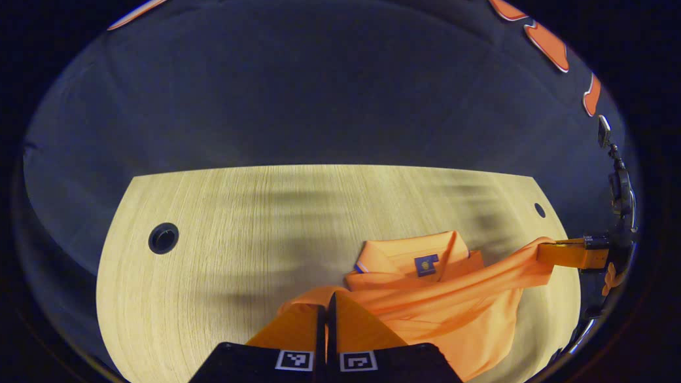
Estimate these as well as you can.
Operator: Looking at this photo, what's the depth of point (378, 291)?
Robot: Roughly 20.8 cm
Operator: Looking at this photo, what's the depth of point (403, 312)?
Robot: Roughly 19.0 cm
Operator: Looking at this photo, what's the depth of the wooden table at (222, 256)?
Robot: Roughly 22.2 cm
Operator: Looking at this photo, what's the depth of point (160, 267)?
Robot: Roughly 18.6 cm
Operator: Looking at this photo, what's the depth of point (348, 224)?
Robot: Roughly 28.5 cm
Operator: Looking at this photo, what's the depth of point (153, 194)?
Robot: Roughly 26.6 cm
